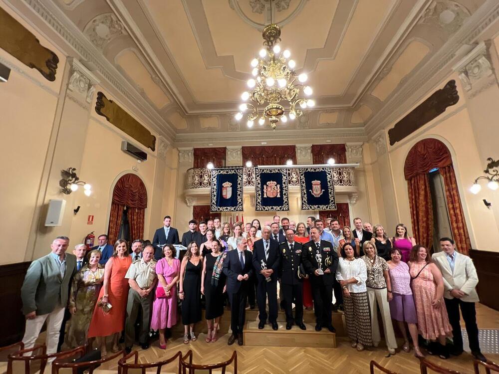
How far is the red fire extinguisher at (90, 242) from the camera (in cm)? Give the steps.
Endpoints: (90, 232), (89, 250)
Physical span ≈ 37.4 cm
Span in pixels = √((90 - 89)² + (250 - 232)²) = 18 px
Focal length ≈ 210 px
Distance from the camera = focal length · physical span / span in pixels = 210 · 37.4 / 18 = 436.3 cm
